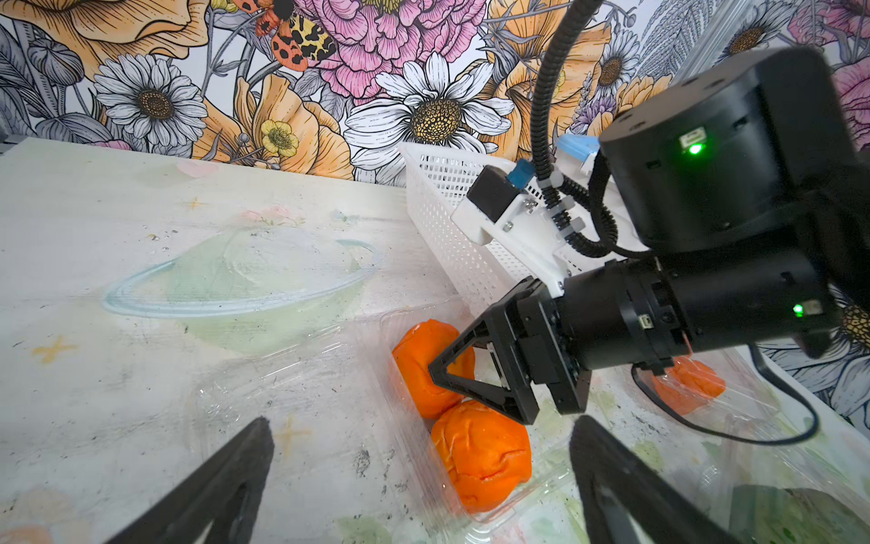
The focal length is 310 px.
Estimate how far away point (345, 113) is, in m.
0.528
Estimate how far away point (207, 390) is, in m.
0.229
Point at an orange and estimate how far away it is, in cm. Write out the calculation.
Location: (481, 443)
Endpoints: (447, 470), (527, 431)
Span in pixels = √((527 − 447)² + (470 − 431)²) = 89 px
True span ≈ 6.0 cm
Distance from the camera = focal length × true span / span in pixels = 310 × 6.0 / 89 = 20.9 cm
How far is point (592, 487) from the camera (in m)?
0.085
